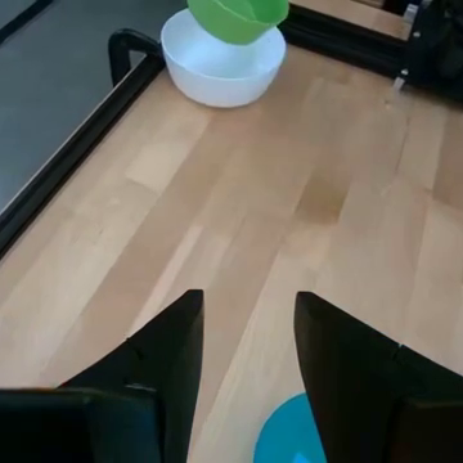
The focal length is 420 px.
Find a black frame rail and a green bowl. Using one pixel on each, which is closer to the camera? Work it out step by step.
Black frame rail: at (318, 32), depth ≈ 63.4 cm
Green bowl: at (236, 19), depth ≈ 44.8 cm
Compare the depths: 44.8 < 63.4
Closer to the camera: green bowl
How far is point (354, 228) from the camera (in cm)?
46.0
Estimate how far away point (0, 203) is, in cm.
147.2
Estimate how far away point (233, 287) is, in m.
0.408
